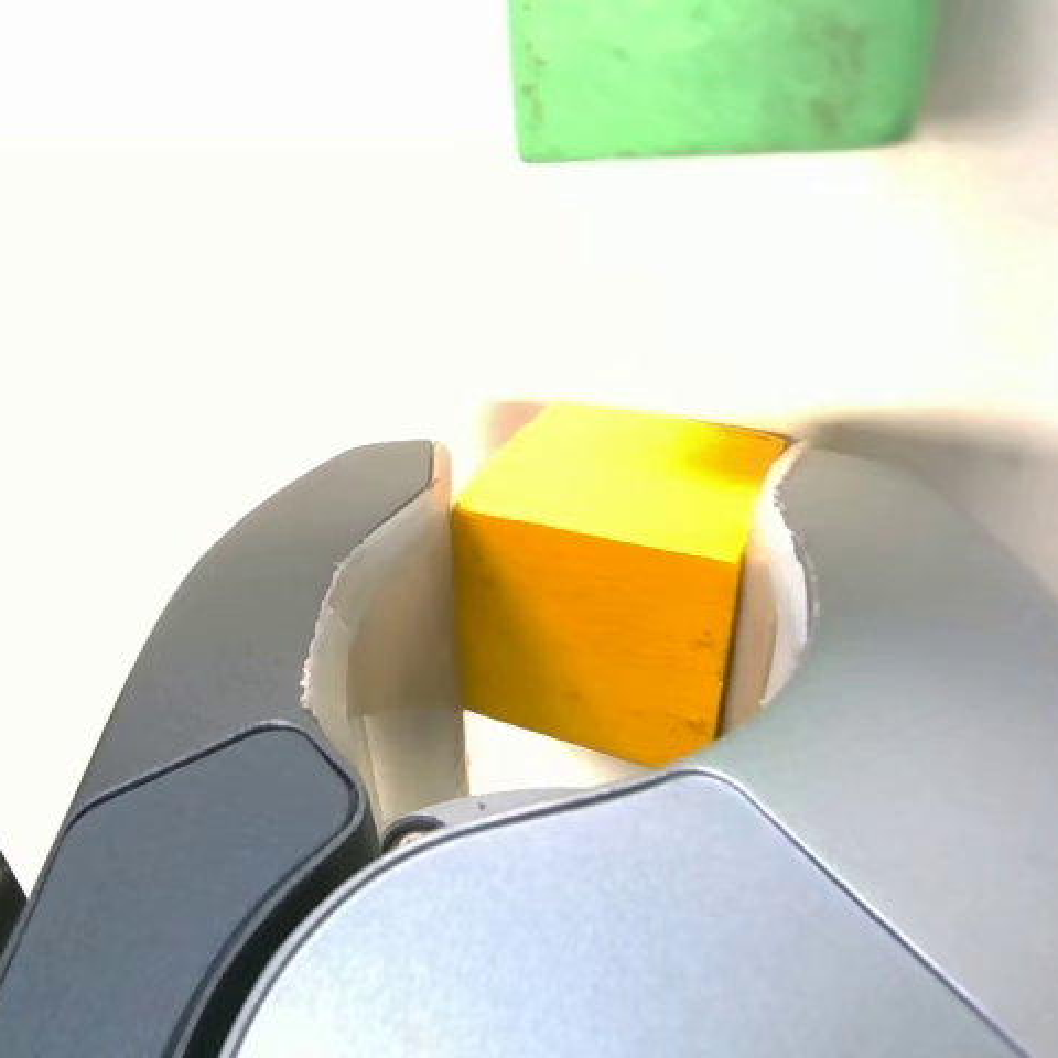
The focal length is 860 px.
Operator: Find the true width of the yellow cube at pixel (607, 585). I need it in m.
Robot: 0.036
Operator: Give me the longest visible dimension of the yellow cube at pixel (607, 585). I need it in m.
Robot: 0.050
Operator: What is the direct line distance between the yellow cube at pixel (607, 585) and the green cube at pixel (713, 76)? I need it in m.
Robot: 0.055
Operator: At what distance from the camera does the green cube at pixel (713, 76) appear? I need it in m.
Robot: 0.083
